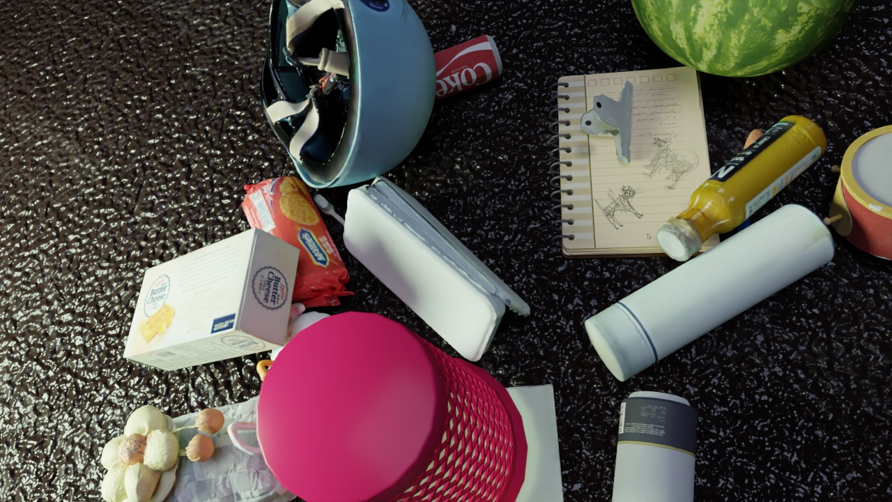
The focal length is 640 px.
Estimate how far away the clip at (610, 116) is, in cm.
68.9
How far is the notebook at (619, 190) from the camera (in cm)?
69.5
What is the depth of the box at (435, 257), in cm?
65.8
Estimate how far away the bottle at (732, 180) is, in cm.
62.2
